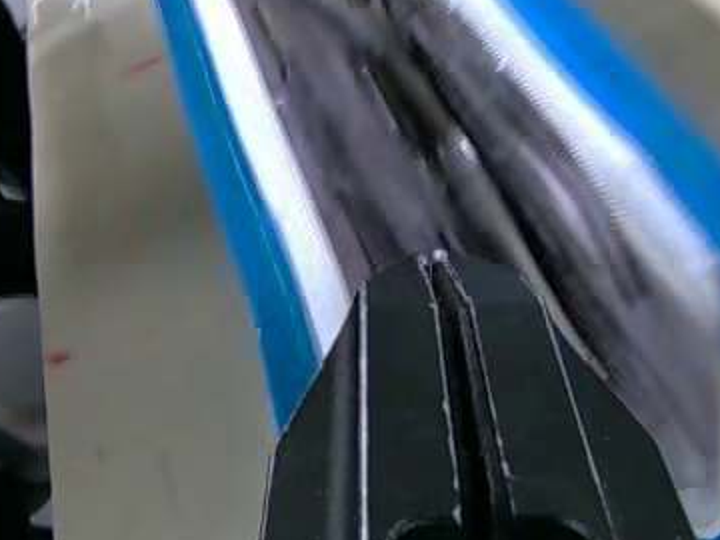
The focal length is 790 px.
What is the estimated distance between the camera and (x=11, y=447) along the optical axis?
0.36 meters

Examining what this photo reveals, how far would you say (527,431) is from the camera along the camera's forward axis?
0.06 m

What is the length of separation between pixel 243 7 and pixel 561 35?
0.199 feet

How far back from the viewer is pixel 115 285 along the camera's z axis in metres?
0.22

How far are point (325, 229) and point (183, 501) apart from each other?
0.314 ft

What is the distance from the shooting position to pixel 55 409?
0.679 feet

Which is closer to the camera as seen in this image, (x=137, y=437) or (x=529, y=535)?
(x=529, y=535)

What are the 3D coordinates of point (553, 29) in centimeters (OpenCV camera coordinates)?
(3.1, -3.9, 12.5)

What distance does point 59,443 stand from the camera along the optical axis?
0.659 ft

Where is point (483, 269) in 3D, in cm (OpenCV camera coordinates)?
(1.3, 0.0, 8.5)

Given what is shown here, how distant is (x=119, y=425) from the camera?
0.648ft

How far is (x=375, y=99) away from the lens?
171 mm

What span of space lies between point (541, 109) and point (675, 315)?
0.04m

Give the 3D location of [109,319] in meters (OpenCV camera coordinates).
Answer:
(-0.069, 0.013, 0.216)

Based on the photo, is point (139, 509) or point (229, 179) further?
point (139, 509)

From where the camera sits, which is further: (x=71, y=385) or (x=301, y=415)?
(x=71, y=385)

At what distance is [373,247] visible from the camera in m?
0.13

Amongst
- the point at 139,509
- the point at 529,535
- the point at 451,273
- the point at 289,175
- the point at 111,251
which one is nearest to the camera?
the point at 529,535

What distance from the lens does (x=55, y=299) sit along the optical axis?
8.93 inches

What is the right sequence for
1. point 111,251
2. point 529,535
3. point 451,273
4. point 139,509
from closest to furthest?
point 529,535 < point 451,273 < point 139,509 < point 111,251
